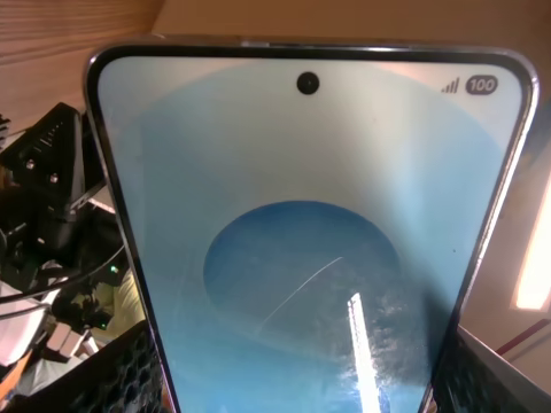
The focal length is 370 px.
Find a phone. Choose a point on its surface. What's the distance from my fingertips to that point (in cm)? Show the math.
Where the fingertips would meet: pixel (295, 339), depth ~ 9.5 cm
Phone: pixel (310, 161), depth ~ 6.7 cm
Forward = object depth - fingertip depth = 6.7 - 9.5 = -2.8 cm
Right of the fingertips ~ 0.3 cm
Down from the fingertips ~ -4.2 cm
Straight-line distance = sqrt(forward**2 + right**2 + down**2) = sqrt((-2.8)**2 + 0.3**2 + (-4.2)**2) = 5.1 cm
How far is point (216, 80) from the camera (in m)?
0.061
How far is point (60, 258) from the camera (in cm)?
41.8
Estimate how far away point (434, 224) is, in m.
0.073
